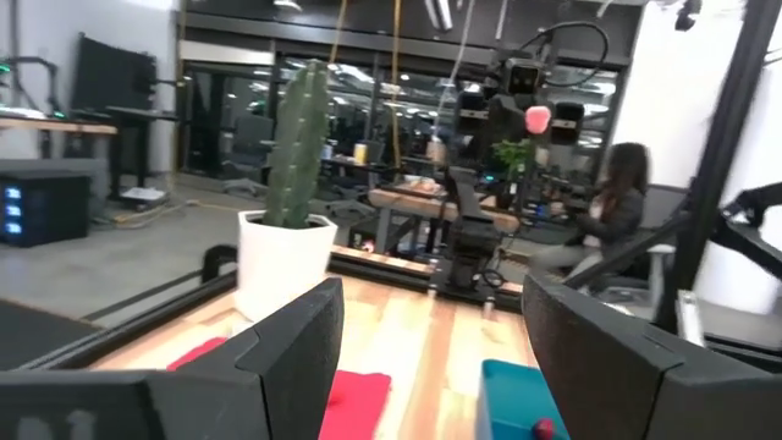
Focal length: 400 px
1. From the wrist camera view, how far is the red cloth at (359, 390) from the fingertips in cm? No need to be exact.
37 centimetres
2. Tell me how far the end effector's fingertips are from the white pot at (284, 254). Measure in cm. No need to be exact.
45 centimetres
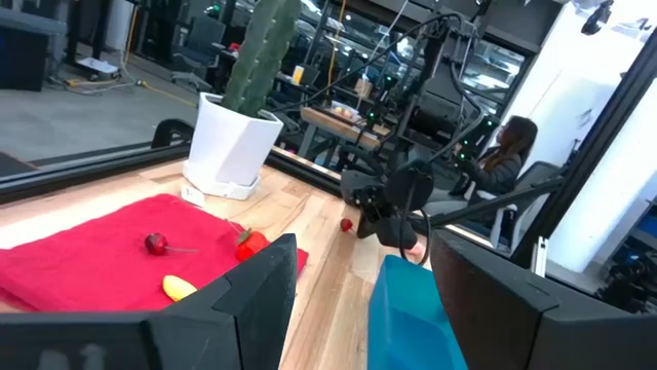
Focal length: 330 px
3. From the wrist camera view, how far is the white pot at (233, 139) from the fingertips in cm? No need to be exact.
44 centimetres
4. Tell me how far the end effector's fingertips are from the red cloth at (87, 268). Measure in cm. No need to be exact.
31 centimetres
